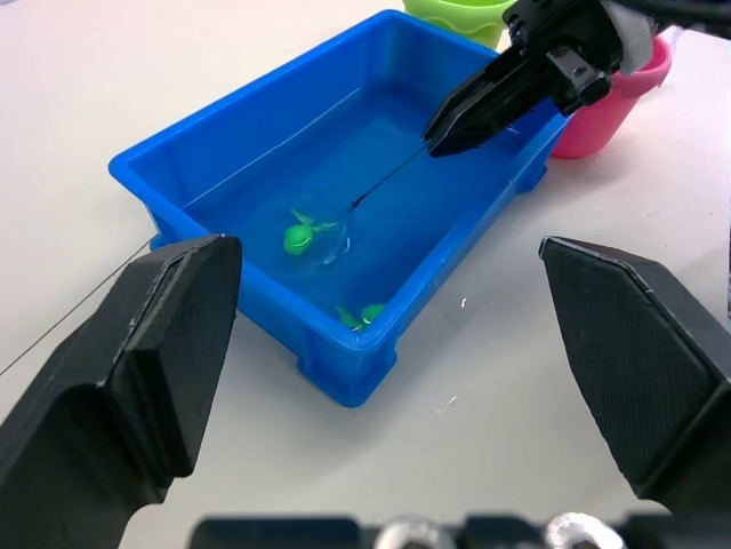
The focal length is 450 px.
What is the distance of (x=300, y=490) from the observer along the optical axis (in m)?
0.22

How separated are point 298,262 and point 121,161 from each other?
0.375 feet

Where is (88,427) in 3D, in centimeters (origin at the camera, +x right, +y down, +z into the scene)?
(-3.4, 1.9, 5.5)

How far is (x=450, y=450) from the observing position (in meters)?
0.23

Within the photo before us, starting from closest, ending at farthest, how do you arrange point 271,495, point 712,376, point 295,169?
point 712,376 < point 271,495 < point 295,169

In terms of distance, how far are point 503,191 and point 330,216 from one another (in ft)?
0.38

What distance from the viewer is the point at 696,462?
0.06 meters

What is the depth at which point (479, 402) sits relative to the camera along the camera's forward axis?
251 millimetres

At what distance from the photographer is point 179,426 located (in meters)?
0.07

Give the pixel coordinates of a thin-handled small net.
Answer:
(324,233)

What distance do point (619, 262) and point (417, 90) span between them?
0.35 m

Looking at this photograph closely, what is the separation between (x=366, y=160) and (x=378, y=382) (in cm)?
18.0

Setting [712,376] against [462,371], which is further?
[462,371]

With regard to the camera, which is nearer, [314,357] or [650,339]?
[650,339]

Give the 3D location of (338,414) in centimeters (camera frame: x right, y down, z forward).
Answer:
(-1.3, 7.6, 24.1)

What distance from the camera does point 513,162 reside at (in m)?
0.26

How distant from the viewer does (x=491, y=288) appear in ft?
0.97

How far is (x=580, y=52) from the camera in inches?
7.97
